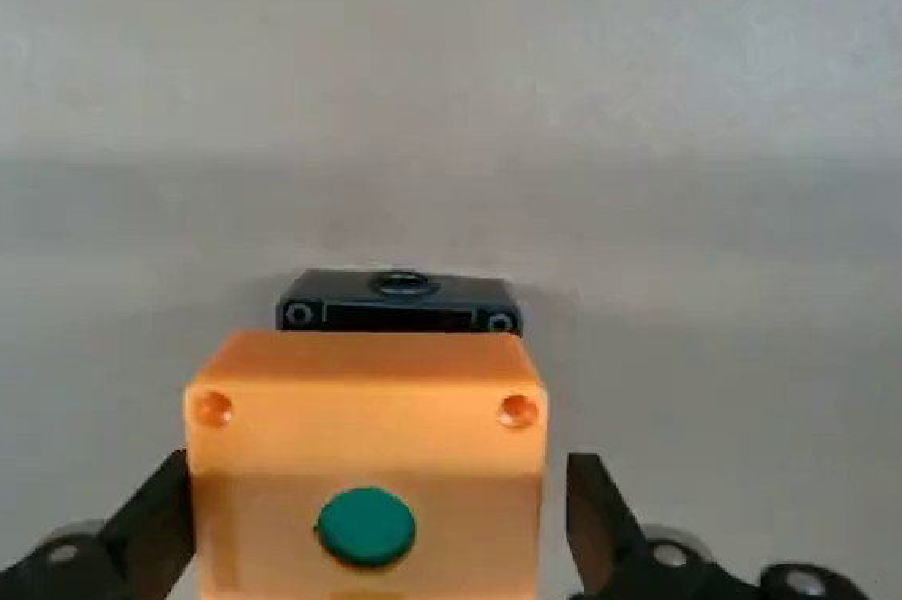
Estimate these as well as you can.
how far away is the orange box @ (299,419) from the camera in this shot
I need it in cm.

12.5 cm

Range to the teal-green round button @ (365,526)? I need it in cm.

12.9 cm

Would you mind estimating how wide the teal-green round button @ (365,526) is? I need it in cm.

1.9 cm

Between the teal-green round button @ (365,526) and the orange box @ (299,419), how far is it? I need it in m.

0.028 m

